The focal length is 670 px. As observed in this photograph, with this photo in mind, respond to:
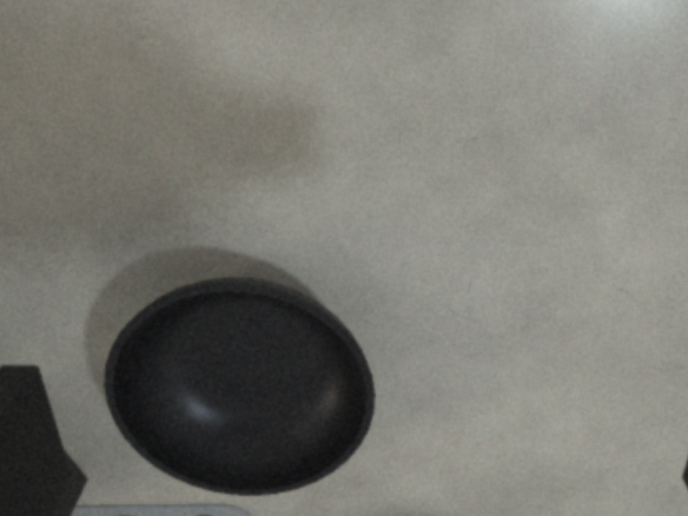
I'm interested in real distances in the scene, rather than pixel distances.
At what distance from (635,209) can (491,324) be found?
64mm

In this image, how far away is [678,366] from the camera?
25.0 centimetres

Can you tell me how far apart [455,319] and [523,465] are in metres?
0.079

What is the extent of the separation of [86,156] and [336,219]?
0.083 m

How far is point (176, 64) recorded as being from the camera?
0.203 m

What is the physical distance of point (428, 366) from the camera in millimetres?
253

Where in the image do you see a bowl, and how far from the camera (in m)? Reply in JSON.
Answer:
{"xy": [239, 386], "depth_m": 0.255}

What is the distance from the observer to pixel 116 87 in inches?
8.15

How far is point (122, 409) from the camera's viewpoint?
0.768 feet

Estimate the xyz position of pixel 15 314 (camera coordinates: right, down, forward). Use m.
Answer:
(-0.118, 0.020, 0.247)

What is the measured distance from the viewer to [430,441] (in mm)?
271

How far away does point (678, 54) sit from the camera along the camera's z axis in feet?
0.644

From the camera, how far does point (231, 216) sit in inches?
8.90

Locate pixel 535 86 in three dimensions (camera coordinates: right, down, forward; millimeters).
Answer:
(59, -53, 202)
